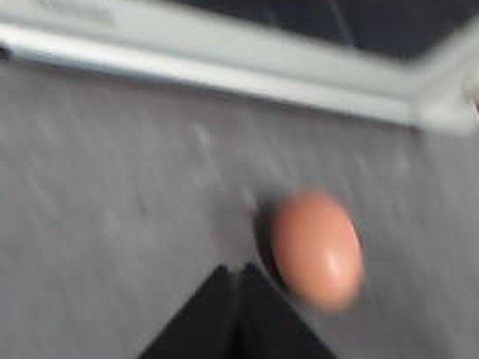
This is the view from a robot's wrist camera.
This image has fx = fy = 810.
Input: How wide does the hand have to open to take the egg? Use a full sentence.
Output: The breadth of the egg is about 0.045m.
